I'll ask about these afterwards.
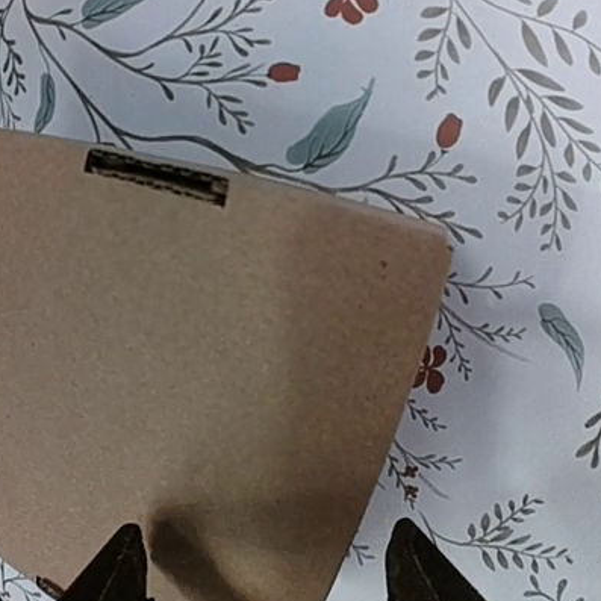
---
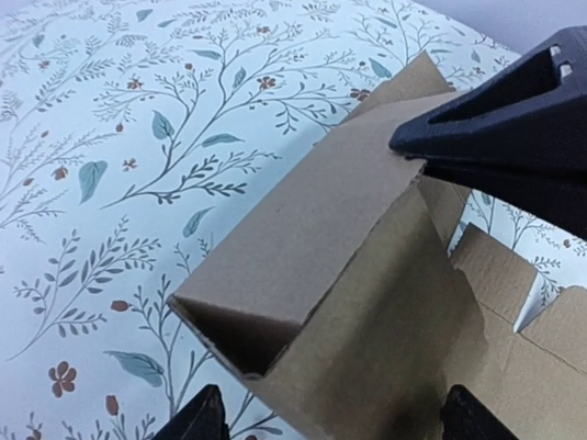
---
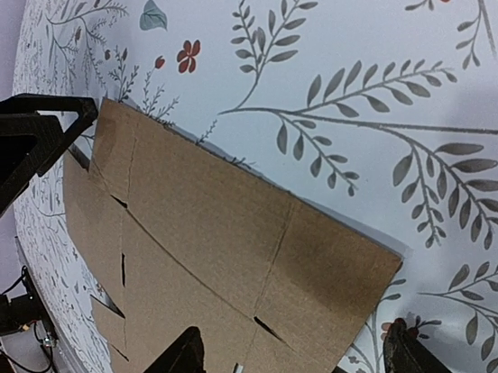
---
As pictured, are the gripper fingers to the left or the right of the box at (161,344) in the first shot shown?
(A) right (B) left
A
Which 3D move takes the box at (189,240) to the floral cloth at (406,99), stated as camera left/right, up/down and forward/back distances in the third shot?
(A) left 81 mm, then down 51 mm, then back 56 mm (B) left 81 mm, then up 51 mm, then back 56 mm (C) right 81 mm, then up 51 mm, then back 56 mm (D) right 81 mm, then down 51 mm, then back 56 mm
C
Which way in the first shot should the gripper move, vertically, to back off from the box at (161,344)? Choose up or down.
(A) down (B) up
A
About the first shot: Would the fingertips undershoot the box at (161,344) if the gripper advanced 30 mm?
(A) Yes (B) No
B
